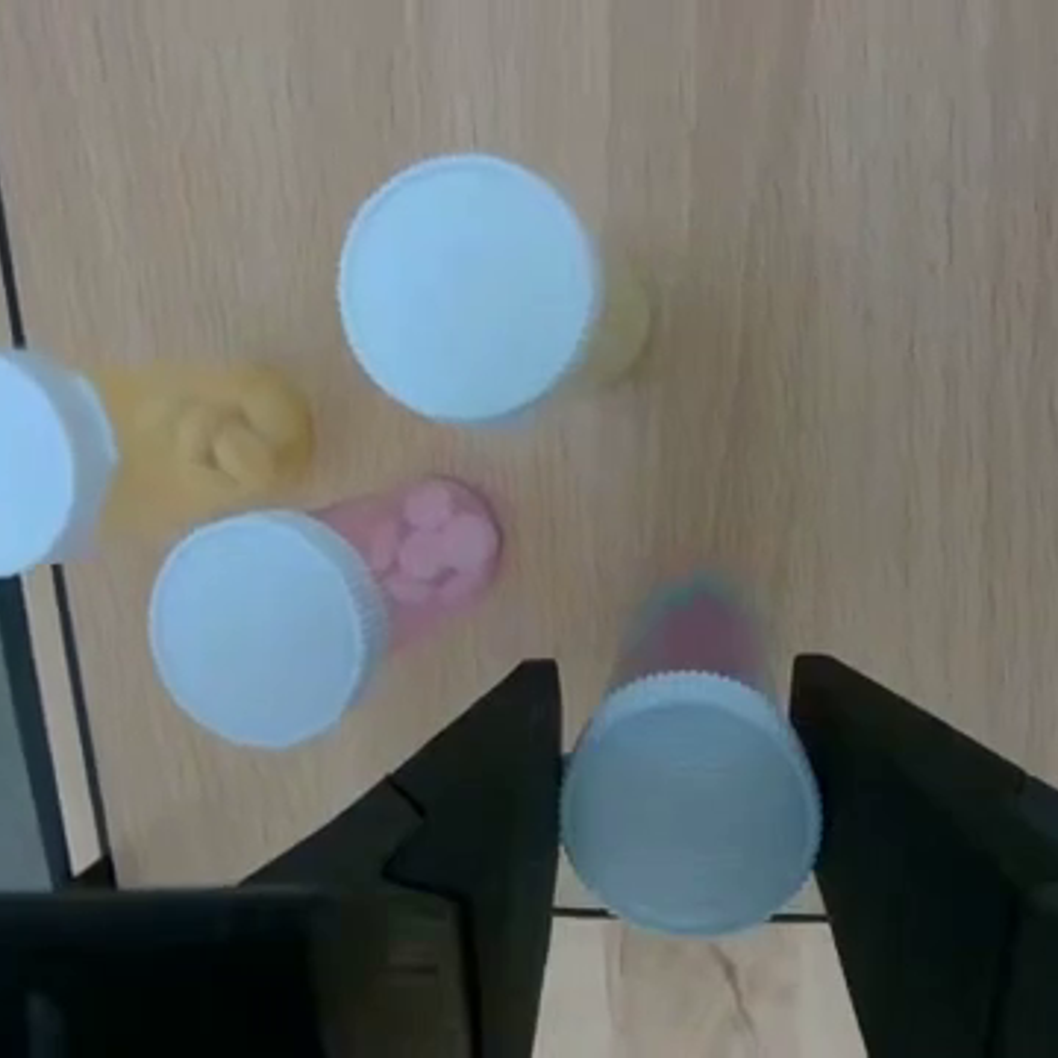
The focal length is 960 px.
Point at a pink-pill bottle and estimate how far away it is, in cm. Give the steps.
Location: (298, 592)
Endpoints: (311, 512), (349, 705)
Size in the image = √((349 - 311)² + (705 - 512)²) = 197 px
Physical size ≈ 2.2 cm
Distance from the camera = focal length × physical size / size in the image = 960 × 2.2 / 197 = 10.7 cm
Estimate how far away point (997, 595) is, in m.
0.148
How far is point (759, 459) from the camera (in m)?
0.151
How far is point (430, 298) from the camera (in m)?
0.093
